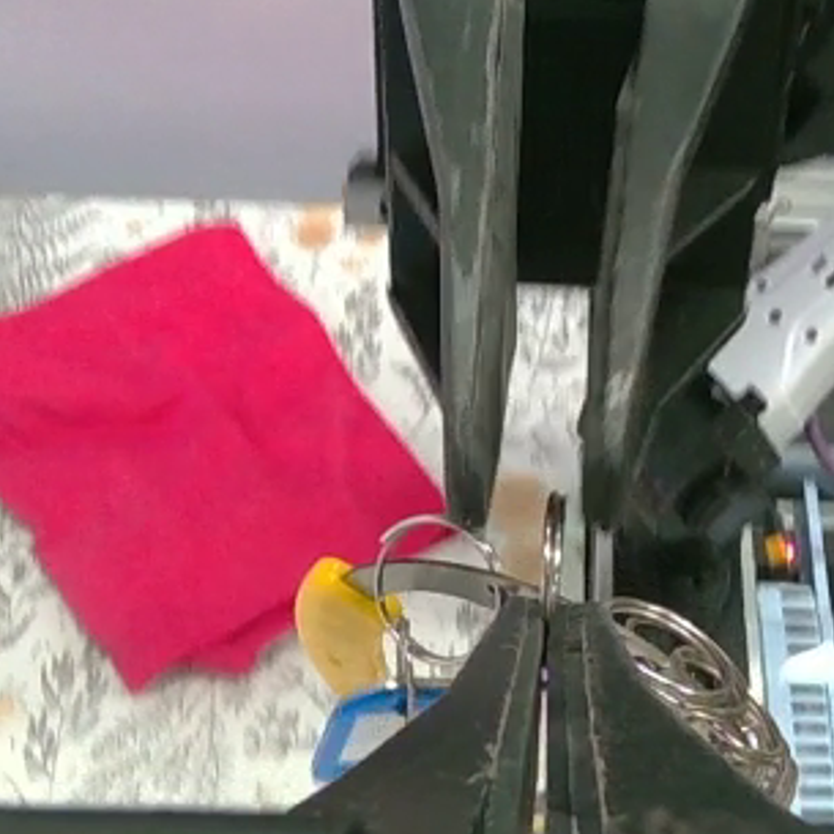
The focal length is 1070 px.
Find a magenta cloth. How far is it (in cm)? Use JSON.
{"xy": [168, 419], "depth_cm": 60.8}
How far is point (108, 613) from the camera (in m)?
0.550
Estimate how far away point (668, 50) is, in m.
0.140
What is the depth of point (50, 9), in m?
0.679
